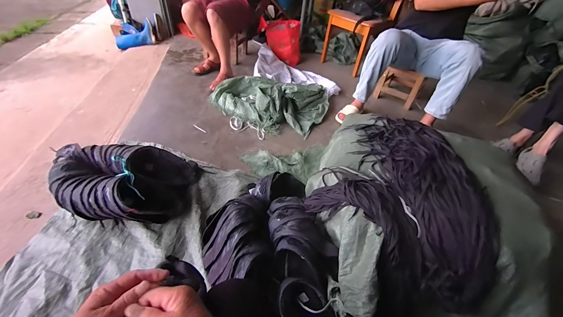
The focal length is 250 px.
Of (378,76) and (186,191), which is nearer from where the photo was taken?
(186,191)

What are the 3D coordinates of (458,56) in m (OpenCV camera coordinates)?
(0.942, -0.543, 1.311)

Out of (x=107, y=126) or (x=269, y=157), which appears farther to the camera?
(x=107, y=126)

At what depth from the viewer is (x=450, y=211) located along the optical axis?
0.682 metres

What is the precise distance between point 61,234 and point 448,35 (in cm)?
219.0

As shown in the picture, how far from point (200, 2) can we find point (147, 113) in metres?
0.893

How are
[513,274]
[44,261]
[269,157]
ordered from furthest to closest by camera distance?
[269,157]
[44,261]
[513,274]

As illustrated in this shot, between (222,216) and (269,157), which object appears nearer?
(222,216)

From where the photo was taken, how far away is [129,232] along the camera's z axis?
3.017 ft

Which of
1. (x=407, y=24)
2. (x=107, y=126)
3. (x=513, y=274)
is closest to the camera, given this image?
(x=513, y=274)

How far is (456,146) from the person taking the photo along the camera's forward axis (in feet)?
3.356

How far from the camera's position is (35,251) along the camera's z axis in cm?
84.1

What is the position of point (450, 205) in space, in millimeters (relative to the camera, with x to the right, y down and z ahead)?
(476, 132, 694)

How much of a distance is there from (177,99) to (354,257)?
1443mm

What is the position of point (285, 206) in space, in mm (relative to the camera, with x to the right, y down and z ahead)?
(16, 182, 940)

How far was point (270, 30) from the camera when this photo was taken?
225.1cm

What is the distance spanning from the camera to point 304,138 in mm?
1490

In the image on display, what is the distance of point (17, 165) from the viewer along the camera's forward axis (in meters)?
1.138

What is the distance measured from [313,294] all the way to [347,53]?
2441 millimetres

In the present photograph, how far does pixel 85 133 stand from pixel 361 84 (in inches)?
63.44

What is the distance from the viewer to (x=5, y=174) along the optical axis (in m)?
1.116

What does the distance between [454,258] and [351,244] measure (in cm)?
25.8

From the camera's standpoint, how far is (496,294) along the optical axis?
26.79 inches
